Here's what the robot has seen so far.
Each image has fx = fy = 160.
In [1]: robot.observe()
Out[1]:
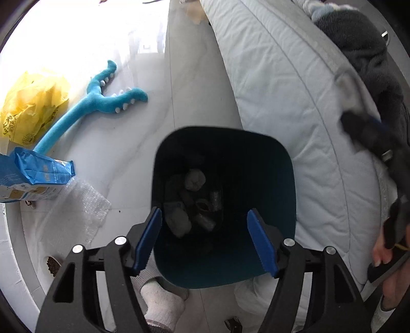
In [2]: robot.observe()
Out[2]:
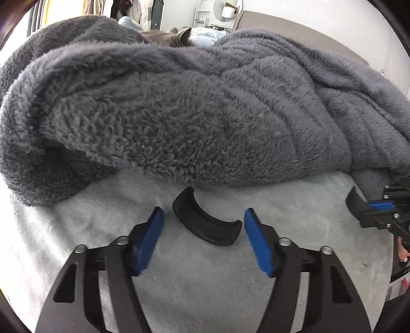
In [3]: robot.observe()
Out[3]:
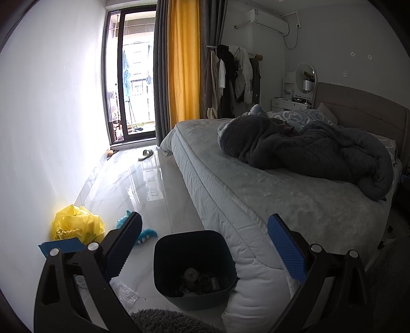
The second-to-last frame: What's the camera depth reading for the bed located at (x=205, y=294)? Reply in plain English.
Close to 77 millimeters.
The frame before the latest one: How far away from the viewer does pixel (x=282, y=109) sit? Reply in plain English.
Depth: 132 millimeters.
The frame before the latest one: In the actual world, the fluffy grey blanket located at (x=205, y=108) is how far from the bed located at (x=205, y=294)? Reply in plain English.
My estimate is 118 millimeters.
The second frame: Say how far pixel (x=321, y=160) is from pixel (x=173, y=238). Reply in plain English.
I'd say 175 millimeters.
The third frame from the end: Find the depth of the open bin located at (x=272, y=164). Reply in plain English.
It's roughly 267 millimeters from the lens.
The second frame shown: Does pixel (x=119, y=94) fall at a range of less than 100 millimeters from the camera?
yes
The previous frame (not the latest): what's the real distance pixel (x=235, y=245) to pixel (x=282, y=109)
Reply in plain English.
~130 millimeters
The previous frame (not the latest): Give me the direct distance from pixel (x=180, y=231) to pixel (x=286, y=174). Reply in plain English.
Roughly 111 millimeters.
